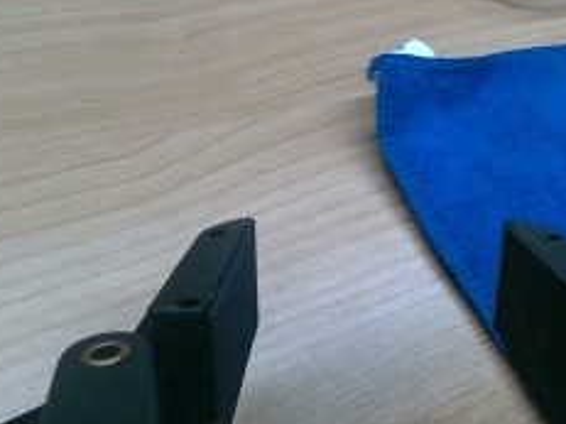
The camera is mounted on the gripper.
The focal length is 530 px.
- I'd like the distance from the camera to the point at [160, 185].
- 157 mm
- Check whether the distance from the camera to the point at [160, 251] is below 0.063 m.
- nope
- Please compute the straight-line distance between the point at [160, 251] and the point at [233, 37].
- 96 mm
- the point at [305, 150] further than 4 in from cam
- yep
